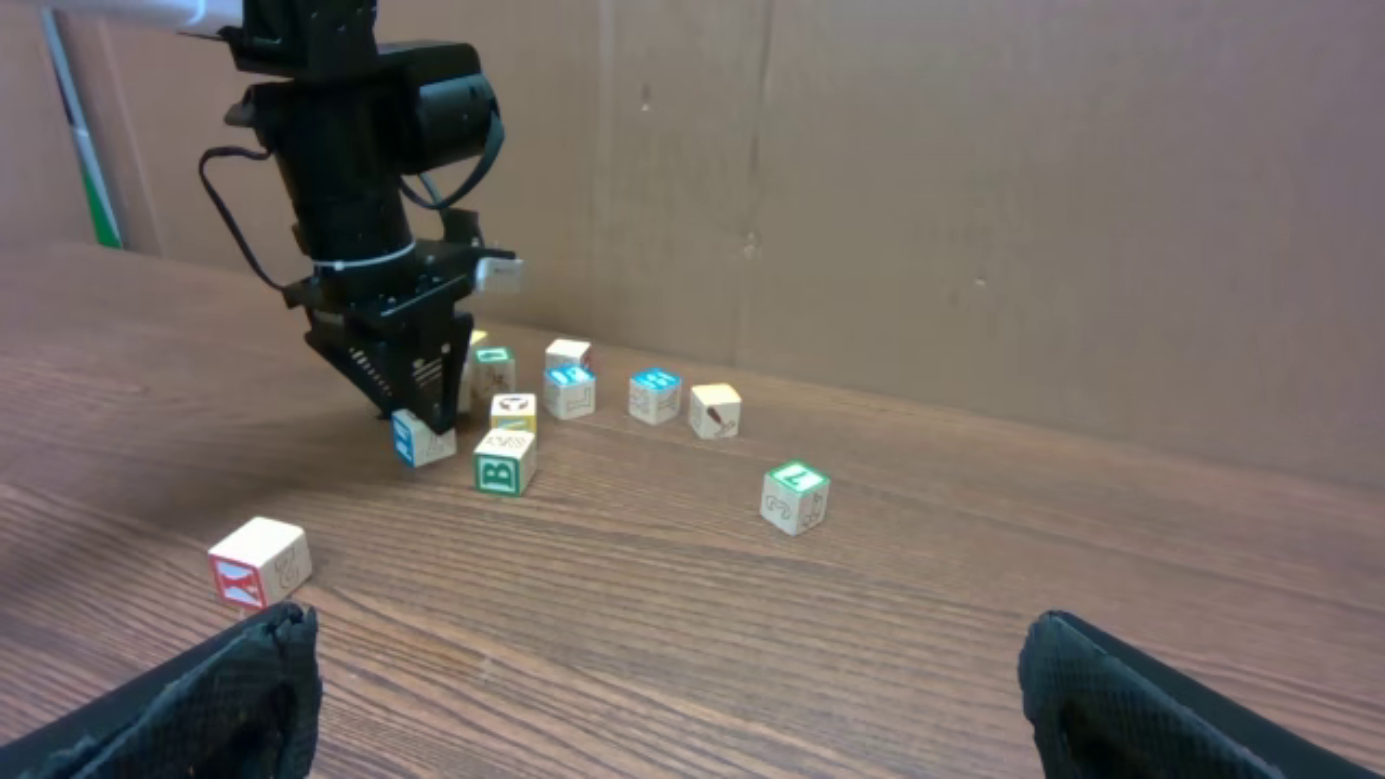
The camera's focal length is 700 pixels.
[request] Towing the teal-faced cube at pixel column 656, row 388 and the small cube at pixel column 262, row 563 away from the lens together, is the small cube at pixel column 262, row 563 the trailing one?
A: yes
B: no
[reply] A: yes
[request] If you read the image row by row starting at the bottom edge, which of the teal-faced cube at pixel column 656, row 388 or the small cube at pixel column 262, row 563 comes up first?
A: the teal-faced cube
B: the small cube
[reply] B: the small cube
[request] First claim: the small cube at pixel column 262, row 563 is nearer the camera than the teal-faced cube at pixel column 656, row 388. Second claim: the teal-faced cube at pixel column 656, row 388 is nearer the camera than the small cube at pixel column 262, row 563. Which is true, the second claim or the first claim?
A: the second claim
B: the first claim
[reply] B: the first claim
[request] Horizontally in the camera view, the space between the wooden cube at pixel column 507, row 451 and the small cube at pixel column 262, row 563 lies on which side of the small cube at pixel column 262, row 563, right or left?
A: left
B: right
[reply] B: right
[request] Would the left-right distance between the small cube at pixel column 262, row 563 and the teal-faced cube at pixel column 656, row 388 start shrinking if the small cube at pixel column 262, row 563 rolled toward the right of the picture?
A: yes
B: no
[reply] A: yes
